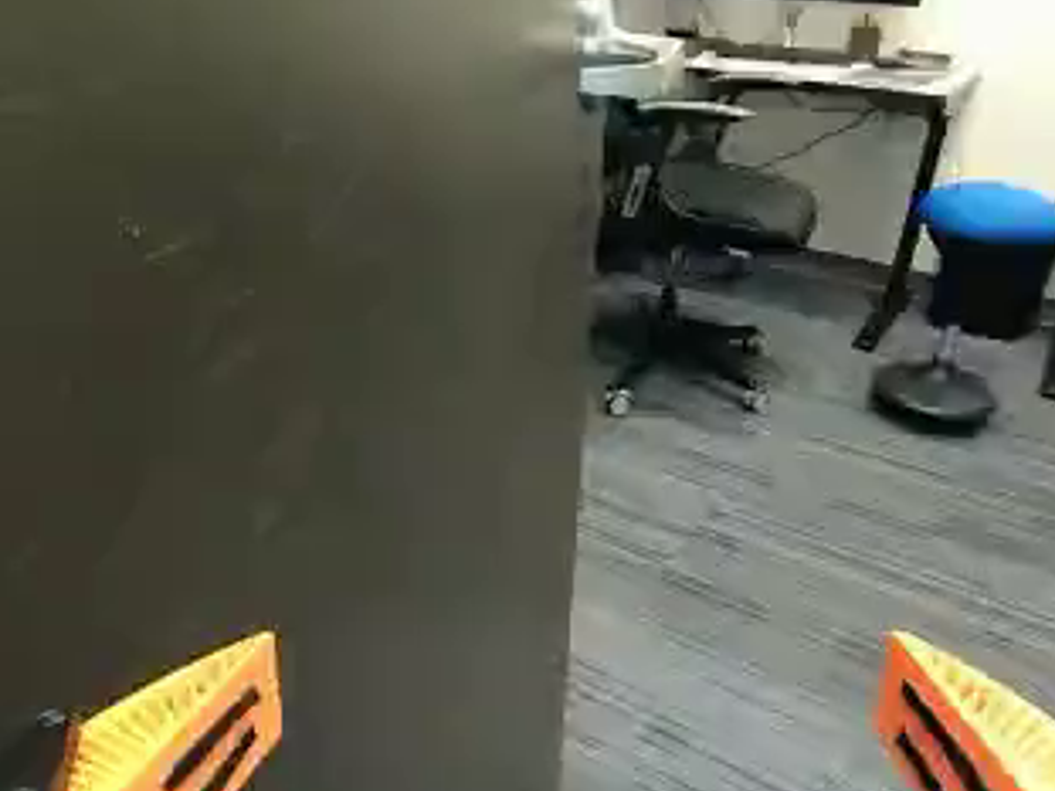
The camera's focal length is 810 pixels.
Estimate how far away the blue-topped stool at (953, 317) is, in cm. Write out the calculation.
Actual span ~ 60.3 cm
Edge pixels: (908, 420), (1012, 184)
Apparent span = sqrt((1012 - 908)**2 + (420 - 184)**2) = 258 px
Depth = focal length * actual span / apparent span = 810 * 60.3 / 258 = 189.3 cm
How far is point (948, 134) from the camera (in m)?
2.70
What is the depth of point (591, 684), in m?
1.40
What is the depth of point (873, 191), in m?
2.90
